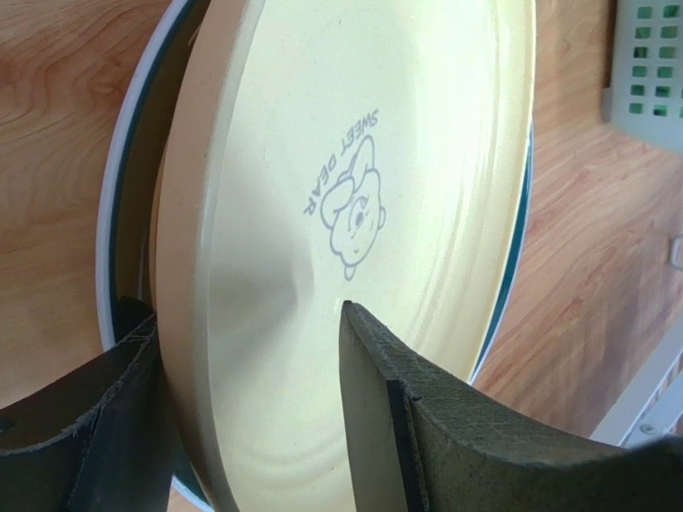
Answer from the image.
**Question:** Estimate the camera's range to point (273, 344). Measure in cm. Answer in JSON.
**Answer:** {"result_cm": 15.3}

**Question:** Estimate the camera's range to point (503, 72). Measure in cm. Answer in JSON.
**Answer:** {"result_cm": 20.8}

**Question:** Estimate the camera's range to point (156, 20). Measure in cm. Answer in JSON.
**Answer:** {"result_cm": 14.2}

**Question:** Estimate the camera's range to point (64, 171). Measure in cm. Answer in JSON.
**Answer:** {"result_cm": 13.1}

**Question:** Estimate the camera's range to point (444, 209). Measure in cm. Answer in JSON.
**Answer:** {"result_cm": 21.6}

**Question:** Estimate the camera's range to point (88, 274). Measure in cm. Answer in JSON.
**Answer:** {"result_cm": 14.1}

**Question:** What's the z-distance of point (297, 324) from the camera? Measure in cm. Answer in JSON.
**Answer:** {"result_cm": 16.2}

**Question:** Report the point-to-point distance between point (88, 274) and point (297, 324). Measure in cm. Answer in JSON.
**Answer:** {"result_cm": 5.7}

